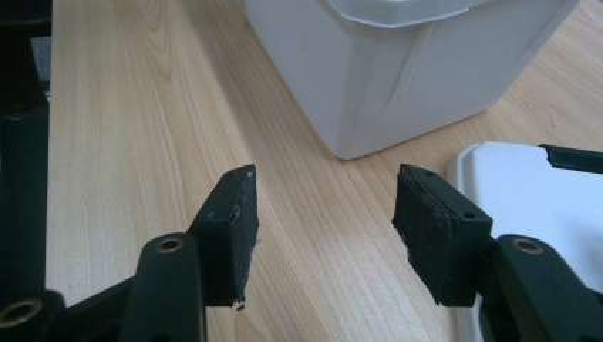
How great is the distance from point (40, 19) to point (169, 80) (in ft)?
0.813

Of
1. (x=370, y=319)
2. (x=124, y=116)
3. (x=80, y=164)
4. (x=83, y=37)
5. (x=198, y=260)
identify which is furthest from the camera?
(x=83, y=37)

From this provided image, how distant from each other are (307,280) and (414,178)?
11.7 cm

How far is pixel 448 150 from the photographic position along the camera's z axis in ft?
0.790

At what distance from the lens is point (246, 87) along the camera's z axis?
0.275m

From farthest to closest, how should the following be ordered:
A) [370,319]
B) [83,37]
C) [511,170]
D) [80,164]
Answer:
[83,37]
[80,164]
[511,170]
[370,319]

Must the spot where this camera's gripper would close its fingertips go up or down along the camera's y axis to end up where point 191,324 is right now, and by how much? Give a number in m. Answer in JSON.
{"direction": "down", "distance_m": 0.018}

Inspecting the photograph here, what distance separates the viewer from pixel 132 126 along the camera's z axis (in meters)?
0.248

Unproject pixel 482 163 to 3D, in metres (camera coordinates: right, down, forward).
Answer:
(0.118, -0.005, 0.200)

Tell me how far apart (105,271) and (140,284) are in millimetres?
161

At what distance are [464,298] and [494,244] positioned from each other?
1.7cm

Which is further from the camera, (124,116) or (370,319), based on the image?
(124,116)

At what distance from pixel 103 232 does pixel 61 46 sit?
220mm

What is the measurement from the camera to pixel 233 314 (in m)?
0.174

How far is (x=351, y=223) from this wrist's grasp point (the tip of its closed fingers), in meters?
0.101

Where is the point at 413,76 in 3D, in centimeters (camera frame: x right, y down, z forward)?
(6.2, -5.2, 17.0)

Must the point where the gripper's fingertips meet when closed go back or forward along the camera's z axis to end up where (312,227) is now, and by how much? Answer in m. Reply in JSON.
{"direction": "forward", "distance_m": 0.091}

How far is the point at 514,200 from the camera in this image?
0.185 meters

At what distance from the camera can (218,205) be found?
7.7 cm

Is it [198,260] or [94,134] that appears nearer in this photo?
[198,260]

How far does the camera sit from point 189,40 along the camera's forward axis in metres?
0.310

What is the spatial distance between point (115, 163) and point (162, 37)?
15.5 centimetres

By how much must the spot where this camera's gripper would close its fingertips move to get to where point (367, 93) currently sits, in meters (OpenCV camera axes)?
(0.028, -0.049, 0.056)

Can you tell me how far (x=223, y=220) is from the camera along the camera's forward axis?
2.80 inches

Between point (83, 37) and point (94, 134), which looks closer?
point (94, 134)

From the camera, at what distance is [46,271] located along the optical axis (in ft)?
0.606

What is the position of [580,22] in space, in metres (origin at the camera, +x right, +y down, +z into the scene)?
(0.312, -0.165, 0.344)
